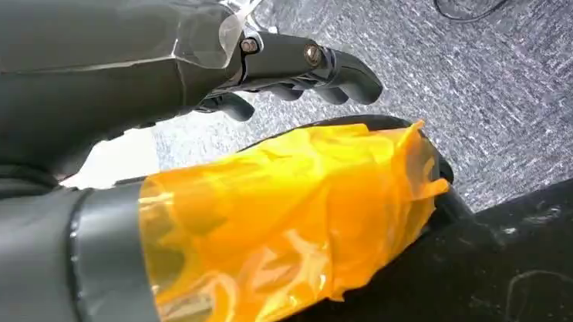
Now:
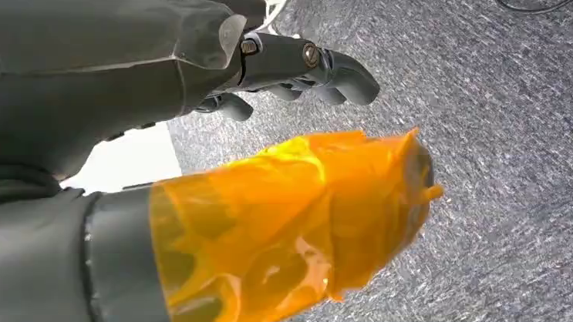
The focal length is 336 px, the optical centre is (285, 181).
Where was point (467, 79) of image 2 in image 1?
[411, 75]
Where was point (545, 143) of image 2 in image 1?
[465, 130]
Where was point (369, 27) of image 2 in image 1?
[336, 24]
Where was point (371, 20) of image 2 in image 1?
[338, 18]
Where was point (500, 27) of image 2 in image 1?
[439, 32]
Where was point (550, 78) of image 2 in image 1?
[472, 77]
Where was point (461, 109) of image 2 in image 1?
[405, 99]
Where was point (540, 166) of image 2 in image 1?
[460, 149]
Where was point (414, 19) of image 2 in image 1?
[373, 20]
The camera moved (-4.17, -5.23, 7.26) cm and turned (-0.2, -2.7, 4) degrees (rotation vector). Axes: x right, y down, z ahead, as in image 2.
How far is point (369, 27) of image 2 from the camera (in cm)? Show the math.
In image 1: (336, 24)
Lens distortion: small
Corrected for the turn = (336, 24) rotated by (0.2, 2.7, -4) degrees = (341, 18)
Parallax in x = 341 - 369 = -28 px
Pixels from centre = 341 - 285 = 56 px
Depth = (focal length * move right - pixels from centre * move ahead) / parallax = (336 * (-4.17) - 56 * 7.26) / (-28) = (-1401.12 - 406.56) / (-28) = -1807.68 / (-28) = 64.6 cm
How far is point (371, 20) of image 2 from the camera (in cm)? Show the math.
In image 1: (338, 18)
Lens distortion: small
Corrected for the turn = (338, 18) rotated by (0.2, 2.7, -4) degrees = (343, 11)
Parallax in x = 343 - 371 = -28 px
Pixels from centre = 343 - 285 = 58 px
Depth = (focal length * move right - pixels from centre * move ahead) / parallax = (336 * (-4.17) - 58 * 7.26) / (-28) = (-1401.12 - 421.08) / (-28) = -1822.2 / (-28) = 65.1 cm
